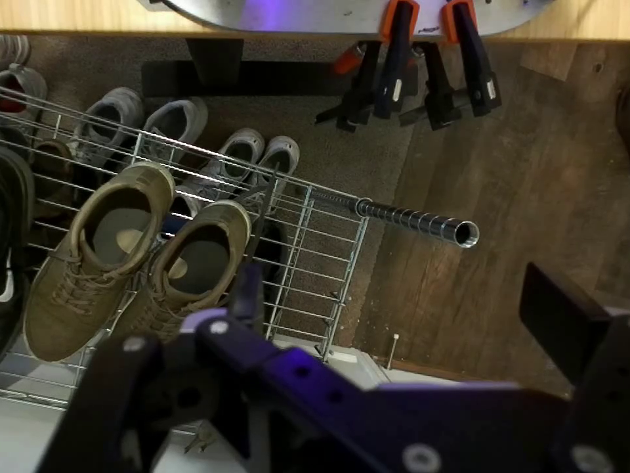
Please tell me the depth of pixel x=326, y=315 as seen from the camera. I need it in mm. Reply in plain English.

The camera sees pixel x=326, y=315 at a depth of 1428 millimetres.

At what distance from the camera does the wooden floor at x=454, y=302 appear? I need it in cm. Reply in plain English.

Relative to the camera, the wooden floor at x=454, y=302 sits at a depth of 155.0 centimetres.

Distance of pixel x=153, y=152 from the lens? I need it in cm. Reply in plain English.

Pixel x=153, y=152 lies at roughly 113.8 centimetres from the camera.

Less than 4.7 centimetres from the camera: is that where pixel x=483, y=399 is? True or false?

False

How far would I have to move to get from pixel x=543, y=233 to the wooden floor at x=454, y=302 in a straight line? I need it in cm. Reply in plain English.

The straight-line distance between pixel x=543, y=233 and the wooden floor at x=454, y=302 is 37.1 centimetres.

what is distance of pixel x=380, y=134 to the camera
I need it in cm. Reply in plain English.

The estimated depth of pixel x=380, y=134 from the camera is 139.9 centimetres.

